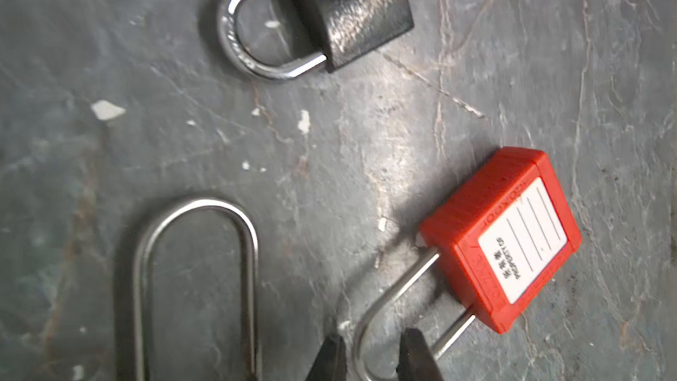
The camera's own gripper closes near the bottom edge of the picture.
Along the tool axis, the red padlock at (502, 236) sits beyond the tool tip by 29 mm.
For the arm to point straight at the red padlock at (502, 236), its up/down shift in the gripper's own frame is 13 mm up.
Relative to the jaws, the side-to-side position of the red padlock at (502, 236) is 42 mm right.
